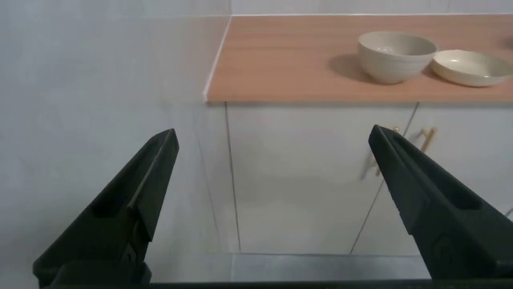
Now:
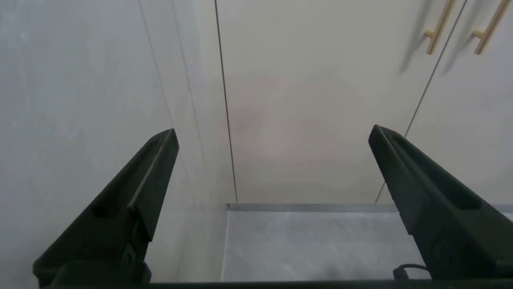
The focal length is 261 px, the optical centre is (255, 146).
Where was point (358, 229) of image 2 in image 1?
[338, 271]
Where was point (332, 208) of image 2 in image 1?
[317, 252]
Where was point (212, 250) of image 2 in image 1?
out of view
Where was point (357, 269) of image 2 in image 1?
out of view
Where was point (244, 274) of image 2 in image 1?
out of view
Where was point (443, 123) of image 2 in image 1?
[393, 213]
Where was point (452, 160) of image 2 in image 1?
[404, 233]
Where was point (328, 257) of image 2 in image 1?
out of view
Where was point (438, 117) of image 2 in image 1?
[389, 210]
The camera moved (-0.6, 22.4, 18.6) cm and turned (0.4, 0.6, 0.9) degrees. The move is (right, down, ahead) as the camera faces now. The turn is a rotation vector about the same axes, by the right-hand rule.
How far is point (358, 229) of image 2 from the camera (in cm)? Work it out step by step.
Match in image 1: (338, 271)
Lens distortion: small
Without the rotation = (338, 271) rotated by (-0.4, -0.6, -0.9) degrees = (337, 272)
Parallax in y = 272 − 229 = 43 px
Pixels from centre = 272 − 146 = 126 px
Depth = (focal length × move down − pixels from centre × move ahead) / parallax = (261 × 22.4 − 126 × 18.6) / 43 = (5846.4 − 2343.6) / 43 = 3502.8 / 43 = 81.5 cm
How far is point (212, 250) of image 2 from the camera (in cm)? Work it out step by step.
Match in image 1: out of view, so can't triangulate
Depth by eye ≈ 57.6 cm
